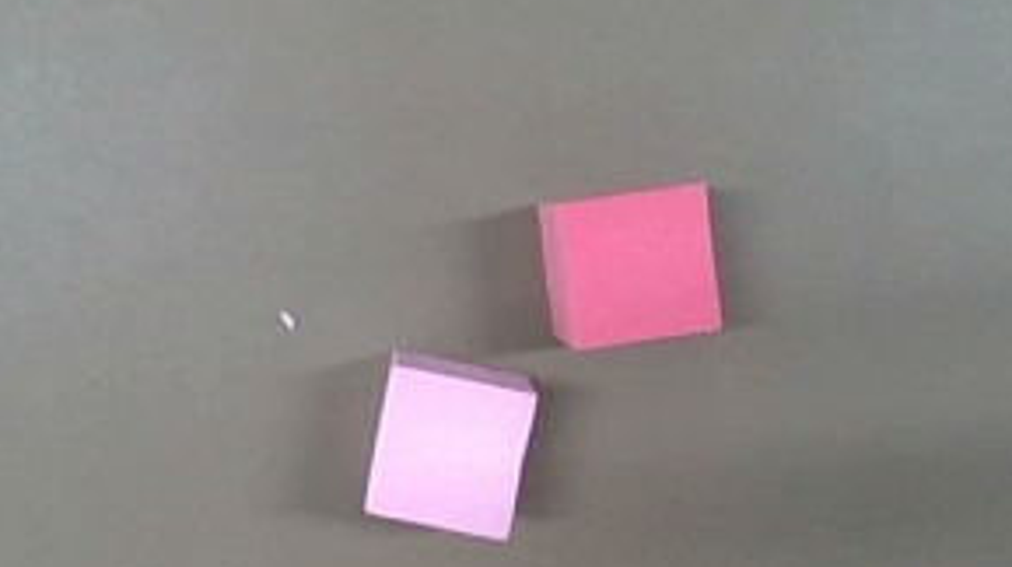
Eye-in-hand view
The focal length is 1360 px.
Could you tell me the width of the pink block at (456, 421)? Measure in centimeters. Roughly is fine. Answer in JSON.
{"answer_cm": 6}
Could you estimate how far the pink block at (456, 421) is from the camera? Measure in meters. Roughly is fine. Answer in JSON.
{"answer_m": 0.55}
